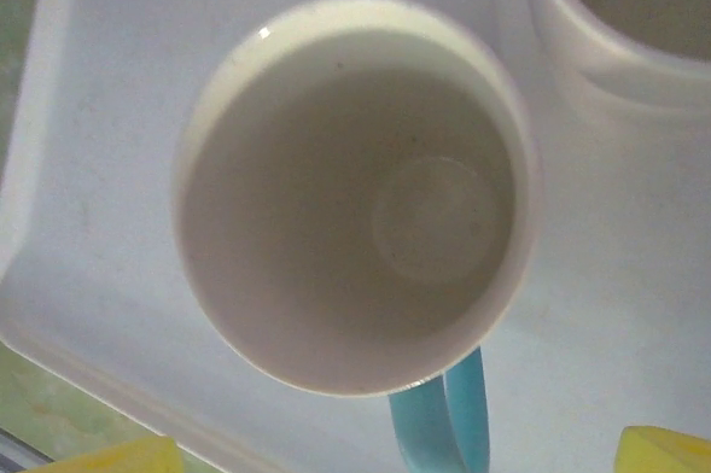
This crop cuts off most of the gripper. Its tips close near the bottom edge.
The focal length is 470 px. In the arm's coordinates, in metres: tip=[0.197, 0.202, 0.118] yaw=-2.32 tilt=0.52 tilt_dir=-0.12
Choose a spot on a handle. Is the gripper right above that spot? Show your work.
Handle: at (447, 438)
Going straight down, the gripper lands at: (409, 439)
Offset right in the image ≈ 0.007 m
Offset up in the image ≈ 0.000 m
Image right, in the arm's axes = (cos(yaw), sin(yaw)) = (cos(-2.32), sin(-2.32)) = (-0.681, -0.732)
Image up, in the arm's axes = (-sin(yaw), cos(yaw)) = (0.732, -0.681)
Move = offset right · image right + offset up · image up = 0.007 · (-0.681, -0.732) + 0.000 · (0.732, -0.681) = (-0.005, -0.005) m
Goal = tip + move = (0.197, 0.202) + (-0.005, -0.005) = (0.192, 0.197) m
Length of the move = √((-0.005)² + (-0.005)²) = 0.007 m
Lined up (within 0.02 m)? 0.007 < 0.02, so yes
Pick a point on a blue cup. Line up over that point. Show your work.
Blue cup: at (350, 197)
Going straight down, the gripper lands at: (409, 439)
Offset right in the image ≈ -0.040 m
Offset up in the image ≈ 0.062 m
Image right, in the arm's axes = (cos(yaw), sin(yaw)) = (cos(-2.32), sin(-2.32)) = (-0.681, -0.732)
Image up, in the arm's axes = (-sin(yaw), cos(yaw)) = (0.732, -0.681)
Move = offset right · image right + offset up · image up = -0.040 · (-0.681, -0.732) + 0.062 · (0.732, -0.681) = (0.073, -0.013) m
Goal = tip + move = (0.197, 0.202) + (0.073, -0.013) = (0.270, 0.189) m
Length of the move = √(0.073² + (-0.013)²) = 0.074 m
Lined up to begin with (within 0.02 m)? 0.074 ≥ 0.02, so no
